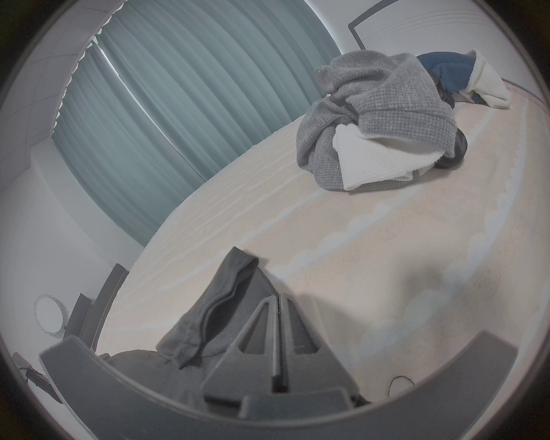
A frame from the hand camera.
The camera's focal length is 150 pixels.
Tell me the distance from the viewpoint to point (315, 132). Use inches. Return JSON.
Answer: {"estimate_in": 7.4}
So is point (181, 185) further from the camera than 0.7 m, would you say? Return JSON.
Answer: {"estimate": true}
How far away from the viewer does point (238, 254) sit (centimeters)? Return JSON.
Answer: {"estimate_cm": 14.9}
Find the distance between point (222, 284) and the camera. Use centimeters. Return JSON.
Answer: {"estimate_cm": 12.6}
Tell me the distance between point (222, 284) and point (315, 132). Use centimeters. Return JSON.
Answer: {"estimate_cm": 22.0}
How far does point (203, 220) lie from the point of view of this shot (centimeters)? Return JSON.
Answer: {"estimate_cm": 38.3}
